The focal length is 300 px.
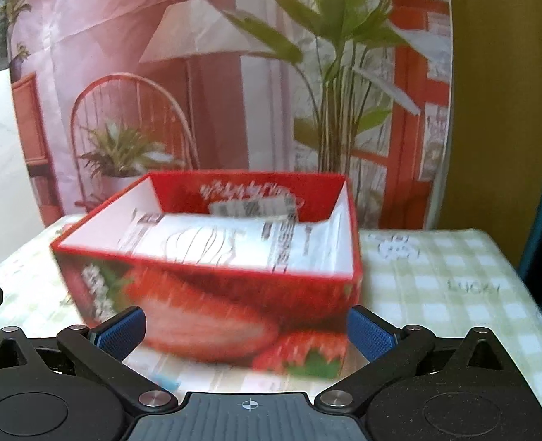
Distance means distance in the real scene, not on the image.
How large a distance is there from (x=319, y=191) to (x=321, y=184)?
10 mm

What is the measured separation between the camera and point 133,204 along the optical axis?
0.42 metres

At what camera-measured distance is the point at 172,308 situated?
0.26 m

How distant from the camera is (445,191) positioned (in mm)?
562

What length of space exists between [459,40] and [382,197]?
1.167 feet

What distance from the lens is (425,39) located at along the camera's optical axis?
43.7 centimetres

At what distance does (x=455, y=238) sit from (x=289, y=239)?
362 millimetres

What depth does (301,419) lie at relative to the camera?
2.02 inches

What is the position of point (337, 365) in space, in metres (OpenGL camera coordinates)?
(0.064, -0.133, -0.266)

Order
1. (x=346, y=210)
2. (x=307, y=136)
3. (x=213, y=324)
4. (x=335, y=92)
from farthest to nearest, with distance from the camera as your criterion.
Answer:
(x=307, y=136) > (x=335, y=92) > (x=346, y=210) > (x=213, y=324)

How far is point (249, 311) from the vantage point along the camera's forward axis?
24.9 centimetres

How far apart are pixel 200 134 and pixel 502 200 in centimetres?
65.2

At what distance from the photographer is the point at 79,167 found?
75.4cm

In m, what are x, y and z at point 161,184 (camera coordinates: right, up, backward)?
(-0.172, 0.059, -0.470)

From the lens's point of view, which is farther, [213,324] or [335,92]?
[335,92]

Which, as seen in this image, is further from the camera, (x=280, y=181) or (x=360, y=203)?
(x=360, y=203)

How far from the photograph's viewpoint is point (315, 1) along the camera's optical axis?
45.7 cm
